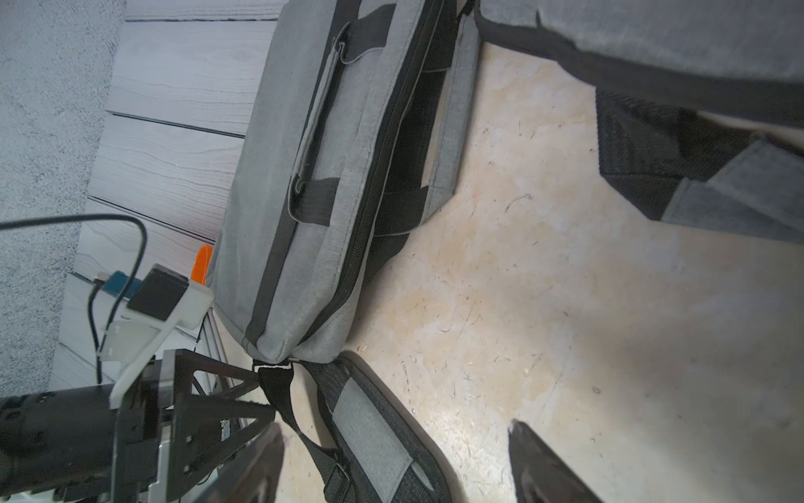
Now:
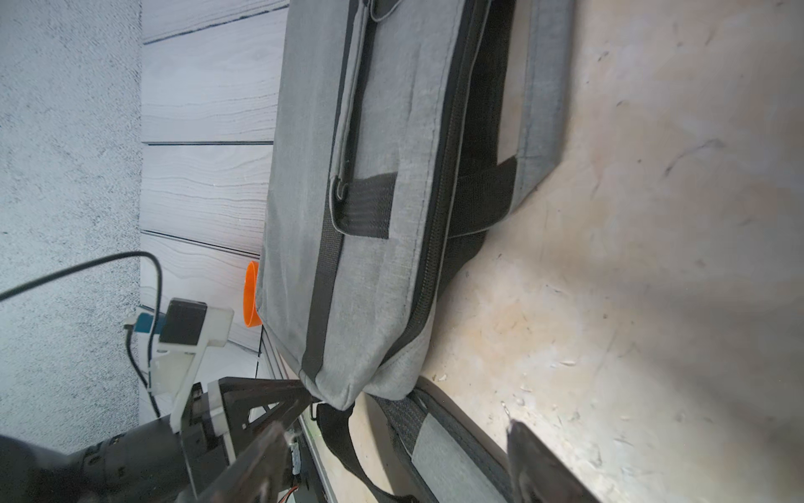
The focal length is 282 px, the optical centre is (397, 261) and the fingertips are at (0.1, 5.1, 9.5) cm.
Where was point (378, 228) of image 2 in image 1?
[323, 218]
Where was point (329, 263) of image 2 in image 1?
[282, 245]
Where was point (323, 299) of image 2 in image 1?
[273, 274]
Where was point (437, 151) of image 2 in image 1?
[370, 167]
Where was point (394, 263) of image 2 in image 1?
[330, 242]
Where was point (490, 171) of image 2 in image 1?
[415, 192]
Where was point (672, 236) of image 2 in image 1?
[504, 248]
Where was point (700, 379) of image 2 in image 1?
[507, 335]
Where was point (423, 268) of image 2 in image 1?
[351, 248]
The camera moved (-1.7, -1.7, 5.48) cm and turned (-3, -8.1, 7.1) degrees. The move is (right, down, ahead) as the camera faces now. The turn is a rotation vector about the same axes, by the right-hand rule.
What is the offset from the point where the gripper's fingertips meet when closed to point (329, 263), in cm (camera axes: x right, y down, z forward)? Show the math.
In image 1: (282, 245)
Lens distortion: small, but non-square pixels can throw off triangulation
Depth by eye ≈ 21.0 cm
Right of the camera = (x − centre x) × depth / focal length = (329 − 397) × 21.0 / 282 = -5.1 cm
Down from the camera = (y − centre y) × depth / focal length = (263 − 261) × 21.0 / 282 = 0.1 cm
Offset = (right, down, depth) − fingertips = (-5.1, 0.1, 21.0) − (0.1, 5.1, 9.5) = (-5.2, -5.0, 11.5) cm
Between the fingers? no
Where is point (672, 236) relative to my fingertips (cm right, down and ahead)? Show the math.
In image 1: (504, 248)
Lens distortion: small
Corrected for the turn = (504, 248) rotated by (3, 8.1, -7.1) degrees = (550, 215)
Parallax in x = 550 − 672 = -122 px
Pixels from centre = 550 − 397 = 153 px
Depth = (focal length × move right − pixels from centre × move ahead) / parallax = (282 × (-1.7) − 153 × 5.48) / (-122) = (-479.4 − 838.44) / (-122) = -1317.84 / (-122) = 10.8 cm
Right of the camera = (x − centre x) × depth / focal length = (672 − 397) × 10.8 / 282 = 10.5 cm
Down from the camera = (y − centre y) × depth / focal length = (236 − 261) × 10.8 / 282 = -1.0 cm
Offset = (right, down, depth) − fingertips = (10.5, -1.0, 10.8) − (0.1, 5.1, 9.5) = (10.4, -6.1, 1.3) cm
Between the fingers? no
